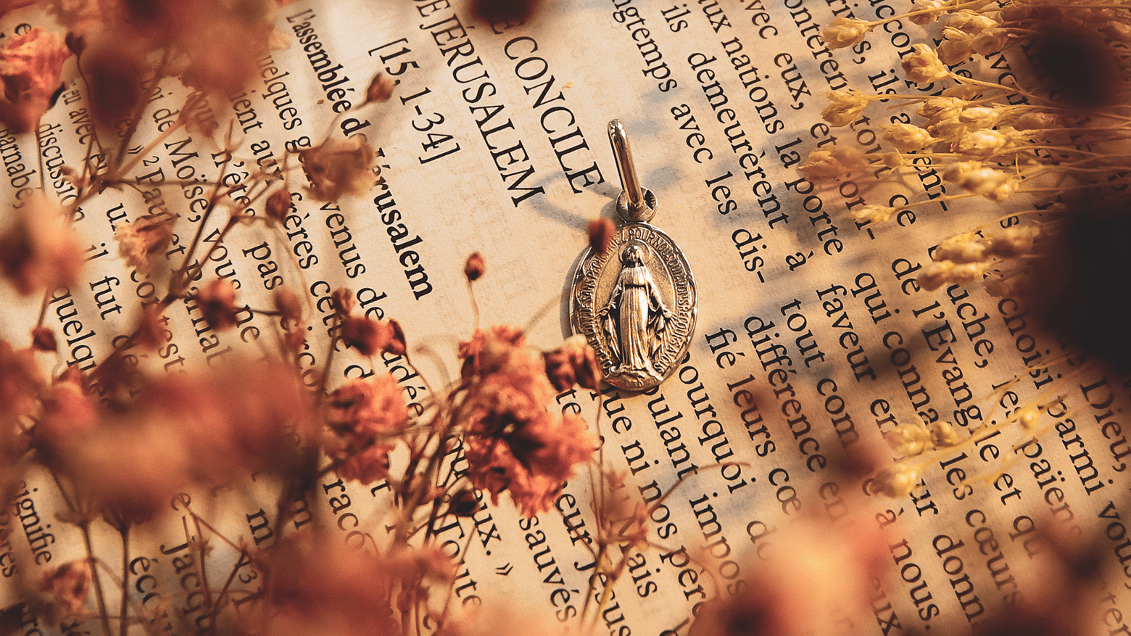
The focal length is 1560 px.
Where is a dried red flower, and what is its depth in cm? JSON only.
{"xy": [365, 426], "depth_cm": 12.6}
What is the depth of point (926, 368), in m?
0.13
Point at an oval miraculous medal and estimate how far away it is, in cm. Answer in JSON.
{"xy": [633, 289], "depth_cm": 13.4}
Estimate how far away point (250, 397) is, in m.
0.13
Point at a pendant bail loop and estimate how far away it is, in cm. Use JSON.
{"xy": [628, 180], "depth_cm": 13.5}
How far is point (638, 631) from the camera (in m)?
0.13
